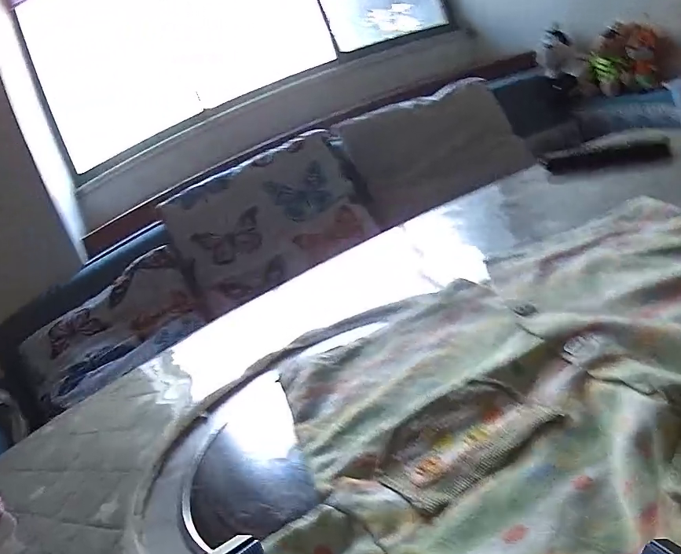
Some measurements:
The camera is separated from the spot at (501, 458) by 23.3 cm.
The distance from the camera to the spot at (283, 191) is 185.6 cm.
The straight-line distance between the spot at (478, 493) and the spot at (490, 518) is 1.7 cm.
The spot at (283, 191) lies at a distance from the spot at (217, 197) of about 21.3 cm.
